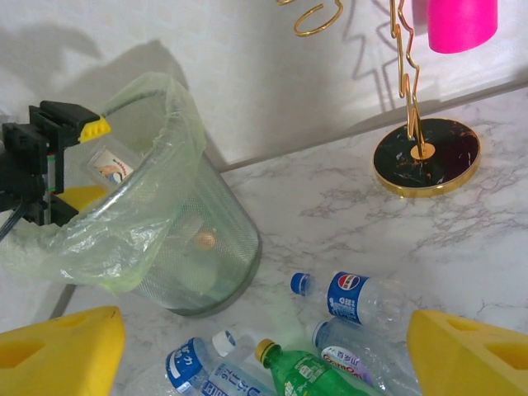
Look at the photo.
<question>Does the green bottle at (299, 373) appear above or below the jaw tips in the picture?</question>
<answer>below</answer>
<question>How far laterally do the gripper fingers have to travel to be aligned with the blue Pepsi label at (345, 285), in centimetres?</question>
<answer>right: 9.6 cm</answer>
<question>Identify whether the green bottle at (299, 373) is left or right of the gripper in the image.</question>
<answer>right</answer>
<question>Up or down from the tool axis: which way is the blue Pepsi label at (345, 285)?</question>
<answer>down</answer>
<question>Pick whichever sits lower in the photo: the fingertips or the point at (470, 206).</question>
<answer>the fingertips</answer>
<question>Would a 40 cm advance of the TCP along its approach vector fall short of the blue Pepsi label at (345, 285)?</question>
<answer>no</answer>
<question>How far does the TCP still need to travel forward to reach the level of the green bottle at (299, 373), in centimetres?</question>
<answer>17.3 cm</answer>
